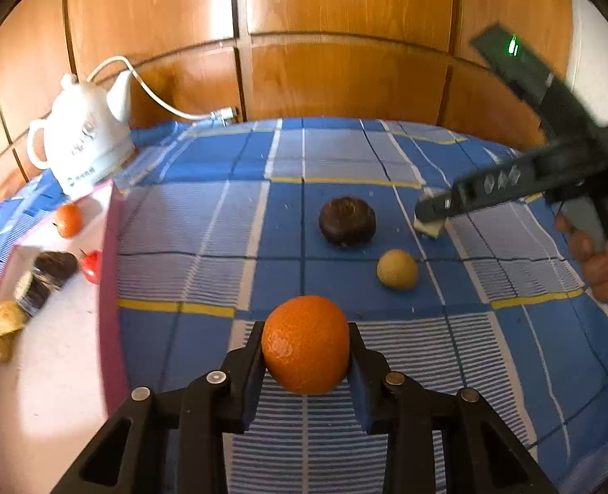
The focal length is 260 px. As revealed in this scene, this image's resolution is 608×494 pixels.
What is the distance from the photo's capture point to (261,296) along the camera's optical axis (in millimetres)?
156

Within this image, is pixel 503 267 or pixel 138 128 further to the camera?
pixel 138 128

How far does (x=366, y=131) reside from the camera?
35.7 centimetres

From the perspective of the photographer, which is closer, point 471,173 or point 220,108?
point 471,173

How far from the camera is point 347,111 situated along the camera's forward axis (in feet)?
1.379

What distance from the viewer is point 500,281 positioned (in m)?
0.161

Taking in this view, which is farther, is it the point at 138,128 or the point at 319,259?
the point at 138,128

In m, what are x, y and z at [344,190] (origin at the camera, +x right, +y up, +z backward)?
(0.039, 0.056, -0.244)

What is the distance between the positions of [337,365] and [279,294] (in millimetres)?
79

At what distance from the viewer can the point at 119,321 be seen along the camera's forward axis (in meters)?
0.133

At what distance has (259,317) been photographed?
0.144m

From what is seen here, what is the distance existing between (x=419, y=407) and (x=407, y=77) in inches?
19.59

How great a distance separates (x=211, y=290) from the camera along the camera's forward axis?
0.157 metres

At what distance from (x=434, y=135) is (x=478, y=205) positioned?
353mm

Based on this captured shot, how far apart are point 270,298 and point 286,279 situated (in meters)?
0.019

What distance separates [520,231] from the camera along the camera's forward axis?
21.0 cm

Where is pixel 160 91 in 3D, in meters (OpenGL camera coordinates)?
(-0.269, 0.299, -0.359)

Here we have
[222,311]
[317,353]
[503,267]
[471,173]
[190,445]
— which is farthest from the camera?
[503,267]

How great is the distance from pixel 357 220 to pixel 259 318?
9.5 centimetres

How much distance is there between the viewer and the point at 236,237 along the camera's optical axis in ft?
0.638

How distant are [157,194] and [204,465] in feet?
0.867

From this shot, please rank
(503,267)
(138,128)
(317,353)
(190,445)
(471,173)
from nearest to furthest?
(190,445) < (317,353) < (471,173) < (503,267) < (138,128)

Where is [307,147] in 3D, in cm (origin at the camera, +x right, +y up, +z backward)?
(0.4, 12.9, -31.3)
